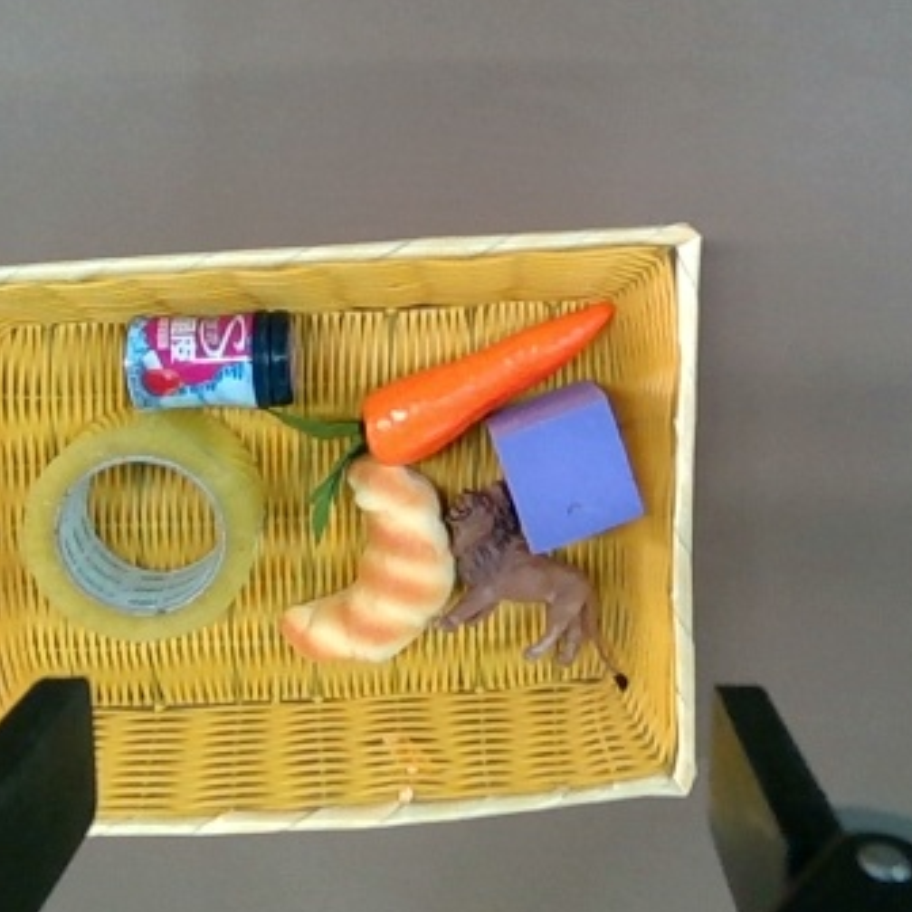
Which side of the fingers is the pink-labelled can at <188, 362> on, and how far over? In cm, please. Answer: left 12.6 centimetres
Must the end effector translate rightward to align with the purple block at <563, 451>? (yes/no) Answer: yes
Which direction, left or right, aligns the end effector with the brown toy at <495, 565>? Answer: right
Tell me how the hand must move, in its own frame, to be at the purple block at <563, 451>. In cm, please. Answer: right 5.4 centimetres, down 4.2 centimetres, forward 35.0 centimetres
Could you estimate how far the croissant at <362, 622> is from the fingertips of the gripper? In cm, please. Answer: 39.4 centimetres
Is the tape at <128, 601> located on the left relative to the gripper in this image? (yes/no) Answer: yes
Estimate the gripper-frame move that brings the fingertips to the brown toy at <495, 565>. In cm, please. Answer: right 2.1 centimetres, down 10.9 centimetres, forward 37.6 centimetres
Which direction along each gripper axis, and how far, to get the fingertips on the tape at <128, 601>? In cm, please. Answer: left 16.3 centimetres, down 11.9 centimetres, forward 35.1 centimetres
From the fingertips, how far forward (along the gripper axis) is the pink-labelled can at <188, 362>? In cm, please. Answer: 34.2 centimetres
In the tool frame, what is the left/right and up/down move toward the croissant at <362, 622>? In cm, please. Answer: left 4.8 centimetres, down 13.7 centimetres
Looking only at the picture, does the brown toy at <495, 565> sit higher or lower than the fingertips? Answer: higher
